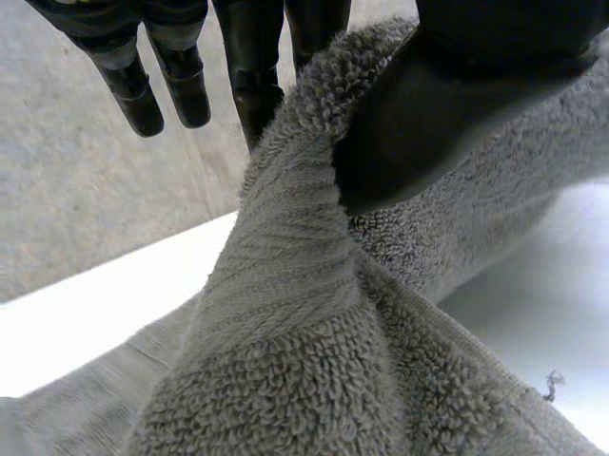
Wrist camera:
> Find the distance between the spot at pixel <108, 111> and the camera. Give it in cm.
About 58.5 centimeters from the camera.
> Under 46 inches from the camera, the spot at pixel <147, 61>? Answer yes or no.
Yes.
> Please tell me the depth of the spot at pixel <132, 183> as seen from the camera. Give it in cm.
Estimated at 62.3 centimeters.
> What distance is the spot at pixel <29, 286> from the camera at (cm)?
Depth: 56.3 centimeters.
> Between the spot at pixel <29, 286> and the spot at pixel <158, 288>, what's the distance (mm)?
It comes to 257 millimeters.
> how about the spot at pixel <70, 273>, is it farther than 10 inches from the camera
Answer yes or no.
Yes.
